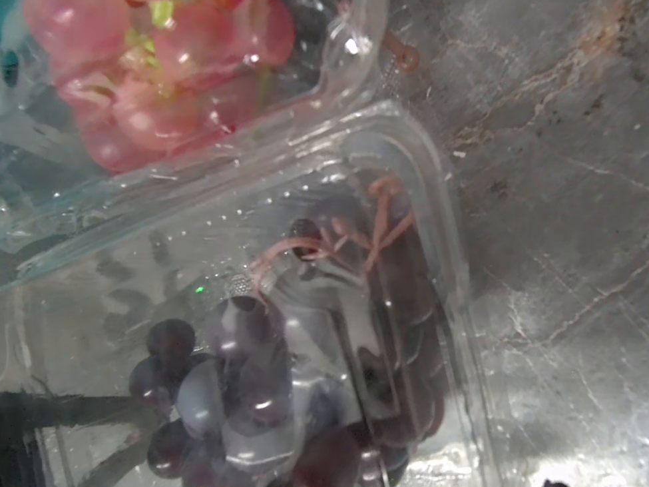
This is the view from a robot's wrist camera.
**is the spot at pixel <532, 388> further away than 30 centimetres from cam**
No.

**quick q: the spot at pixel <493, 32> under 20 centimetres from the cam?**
Yes.

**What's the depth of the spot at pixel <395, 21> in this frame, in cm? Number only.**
15

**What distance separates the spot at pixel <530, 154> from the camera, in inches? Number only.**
5

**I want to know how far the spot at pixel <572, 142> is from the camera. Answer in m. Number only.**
0.12

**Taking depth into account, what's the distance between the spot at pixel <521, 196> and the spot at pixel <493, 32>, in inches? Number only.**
2

